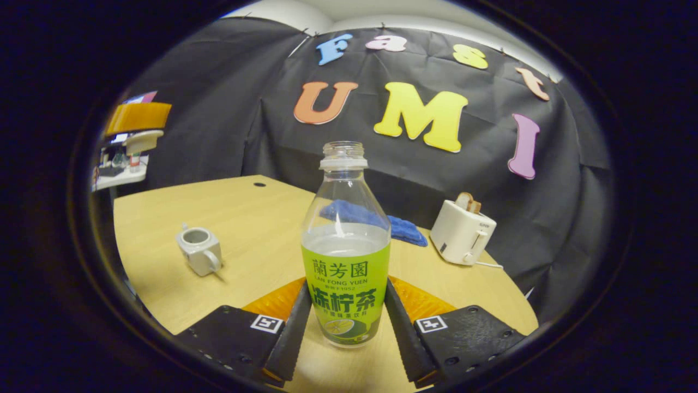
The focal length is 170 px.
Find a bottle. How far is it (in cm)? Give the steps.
Location: (345, 235)
Opposite edges: (301, 242), (389, 246)
Apparent span = sqrt((389 - 301)^2 + (246 - 242)^2) = 88 px
Physical span: about 5.5 cm
Depth = focal length * physical span / apparent span = 170 * 5.5 / 88 = 10.6 cm
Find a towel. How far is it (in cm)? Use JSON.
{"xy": [352, 213], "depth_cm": 10.3}
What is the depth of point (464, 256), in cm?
36.4
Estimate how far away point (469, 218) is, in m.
0.35
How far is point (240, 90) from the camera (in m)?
0.72
